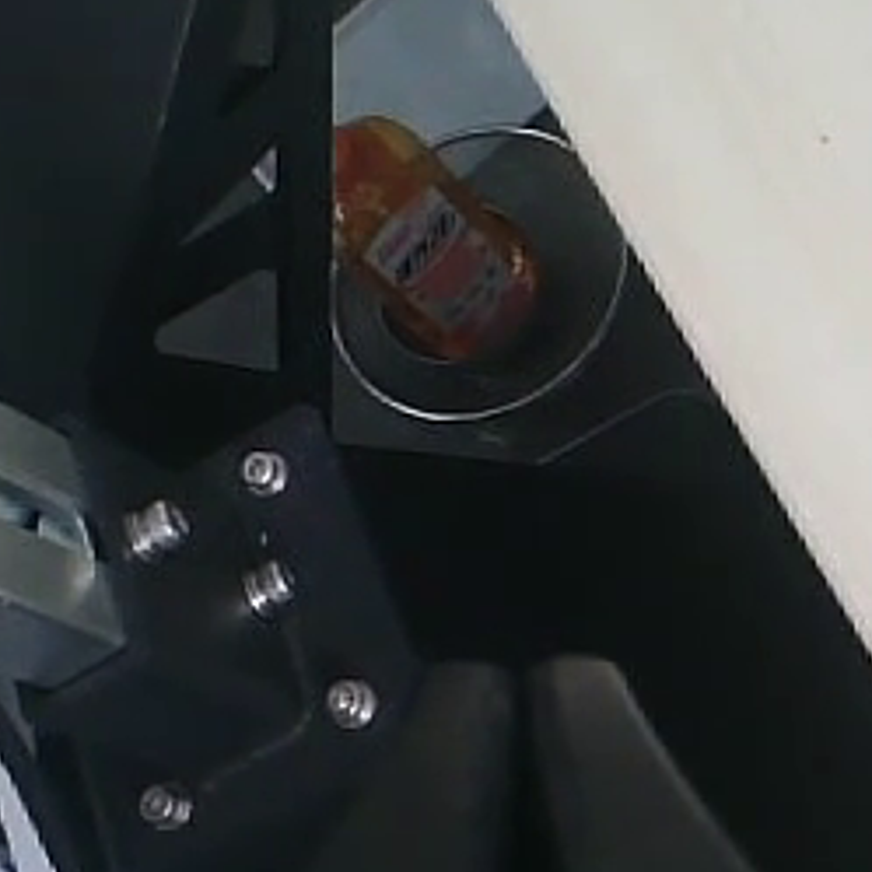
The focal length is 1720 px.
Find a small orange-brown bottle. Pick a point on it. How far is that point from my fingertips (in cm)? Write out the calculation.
Where the fingertips would meet: at (520, 799), depth ≈ 12.0 cm
Small orange-brown bottle: at (446, 260), depth ≈ 128.6 cm
Ahead = object depth - fingertip depth = 128.6 - 12.0 = 116.6 cm
Right of the fingertips ≈ -4.0 cm
Down from the fingertips ≈ -7.4 cm
Distance = sqrt(ahead^2 + right^2 + down^2) = sqrt(116.6^2 + (-4.0)^2 + (-7.4)^2) = 116.9 cm
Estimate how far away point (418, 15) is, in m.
1.50
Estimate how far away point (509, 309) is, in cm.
136.4
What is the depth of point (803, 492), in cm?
34.6
